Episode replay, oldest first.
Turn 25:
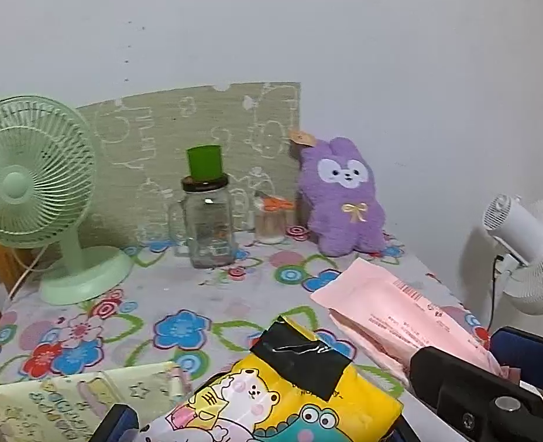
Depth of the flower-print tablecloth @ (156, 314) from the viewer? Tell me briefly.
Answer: Its depth is about 0.449 metres.
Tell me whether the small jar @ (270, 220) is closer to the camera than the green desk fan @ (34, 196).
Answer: No.
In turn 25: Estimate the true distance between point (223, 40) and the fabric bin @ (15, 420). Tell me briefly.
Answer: roughly 0.616 metres
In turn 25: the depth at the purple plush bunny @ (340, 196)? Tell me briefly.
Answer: Approximately 0.589 metres.
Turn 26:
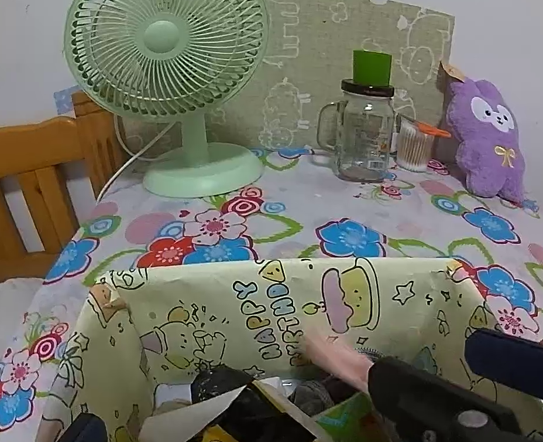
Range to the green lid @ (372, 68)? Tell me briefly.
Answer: It's 0.434 metres away.
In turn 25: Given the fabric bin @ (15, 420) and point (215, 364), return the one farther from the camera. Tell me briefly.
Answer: I think point (215, 364).
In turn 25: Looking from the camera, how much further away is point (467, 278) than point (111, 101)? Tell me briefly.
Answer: Point (467, 278) is 0.303 metres farther back.
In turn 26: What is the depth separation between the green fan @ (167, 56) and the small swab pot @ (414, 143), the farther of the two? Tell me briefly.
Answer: The gap is 0.212 metres.
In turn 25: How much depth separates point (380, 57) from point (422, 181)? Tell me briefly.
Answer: Looks like 0.110 metres.
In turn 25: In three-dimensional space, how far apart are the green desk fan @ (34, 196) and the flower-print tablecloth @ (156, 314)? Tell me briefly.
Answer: It comes to 0.228 metres.
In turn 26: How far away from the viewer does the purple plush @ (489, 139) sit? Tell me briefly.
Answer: I'd say 0.486 metres.
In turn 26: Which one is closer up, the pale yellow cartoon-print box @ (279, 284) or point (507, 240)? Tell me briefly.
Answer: Looks like the pale yellow cartoon-print box @ (279, 284).
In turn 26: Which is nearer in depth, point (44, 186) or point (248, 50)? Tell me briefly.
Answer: Point (248, 50).
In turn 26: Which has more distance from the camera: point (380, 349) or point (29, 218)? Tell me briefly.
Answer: point (29, 218)
